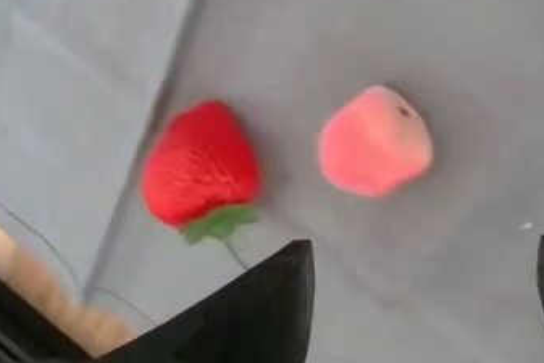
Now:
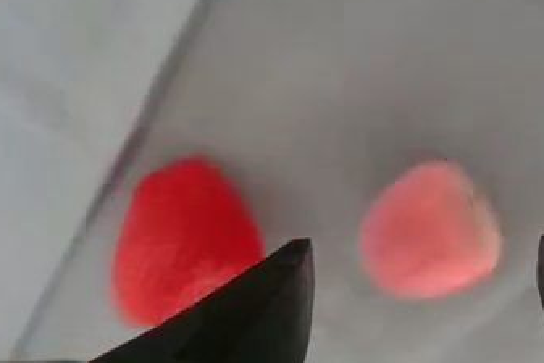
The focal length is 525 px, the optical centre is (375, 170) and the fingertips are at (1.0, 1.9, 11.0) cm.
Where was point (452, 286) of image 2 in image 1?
[395, 184]
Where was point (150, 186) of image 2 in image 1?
[181, 124]
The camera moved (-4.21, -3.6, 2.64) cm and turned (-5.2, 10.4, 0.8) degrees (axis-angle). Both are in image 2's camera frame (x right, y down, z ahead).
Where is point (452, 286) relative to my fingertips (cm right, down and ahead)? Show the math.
Same point in image 1: (395, 184)
Lens distortion: small
Without the rotation = (395, 184) rotated by (5.2, -10.4, -0.8) degrees = (299, 136)
Shift in x = 299 − 452 = -153 px
Pixels from centre = 299 − 375 = -76 px
Depth = (focal length × move right − pixels from centre × move ahead) / shift = (525 × (-4.21) − (-76) × 2.64) / (-153) = (-2210.25 − (-200.64)) / (-153) = -2009.61 / (-153) = 13.1 cm
Right of the camera = (x − centre x) × depth / focal length = (452 − 375) × 13.1 / 525 = 1.9 cm
Down from the camera = (y − centre y) × depth / focal length = (286 − 170) × 13.1 / 525 = 2.9 cm
Offset = (right, down, depth) − fingertips = (1.9, 2.9, 13.1) − (1.0, 1.9, 11.0) = (0.9, 1.0, 2.1) cm
Is that point where the fingertips would close? no
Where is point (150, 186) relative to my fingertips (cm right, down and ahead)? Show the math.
Same point in image 1: (181, 124)
Lens distortion: small
Without the rotation = (181, 124) rotated by (5.2, -10.4, -0.8) degrees = (59, 73)
Shift in y = 73 − 186 = -113 px
Pixels from centre = 73 − 170 = -97 px
Depth = (focal length × move down − pixels from centre × move ahead) / shift = (525 × (-3.6) − (-97) × 2.64) / (-113) = (-1890 − (-256.08)) / (-113) = -1633.92 / (-113) = 14.5 cm
Right of the camera = (x − centre x) × depth / focal length = (150 − 375) × 14.5 / 525 = -6.2 cm
Down from the camera = (y − centre y) × depth / focal length = (186 − 170) × 14.5 / 525 = 0.4 cm
Offset = (right, down, depth) − fingertips = (-6.2, 0.4, 14.5) − (1.0, 1.9, 11.0) = (-7.2, -1.5, 3.5) cm
Is that point where the fingertips would close? no
